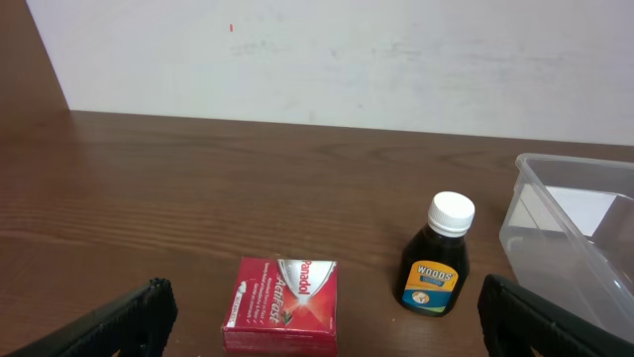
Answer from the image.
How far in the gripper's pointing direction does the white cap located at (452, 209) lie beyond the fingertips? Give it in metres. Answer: 0.126 m.
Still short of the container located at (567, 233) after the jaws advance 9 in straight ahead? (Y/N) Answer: N.
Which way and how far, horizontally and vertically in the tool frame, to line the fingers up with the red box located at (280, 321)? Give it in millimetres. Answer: 28 mm to the left, 127 mm down.
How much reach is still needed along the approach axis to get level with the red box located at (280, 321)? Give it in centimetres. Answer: 9.7 cm.
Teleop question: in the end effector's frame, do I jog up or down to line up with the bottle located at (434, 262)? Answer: Down.
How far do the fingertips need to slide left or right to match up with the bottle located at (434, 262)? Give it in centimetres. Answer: 8.9 cm to the right.
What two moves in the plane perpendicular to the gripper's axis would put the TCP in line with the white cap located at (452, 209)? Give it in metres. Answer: 0.095 m to the right, 0.048 m down.
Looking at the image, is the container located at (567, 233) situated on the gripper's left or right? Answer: Right.
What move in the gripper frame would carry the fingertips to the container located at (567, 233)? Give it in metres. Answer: 0.185 m to the right, 0.068 m down, 0.125 m forward.
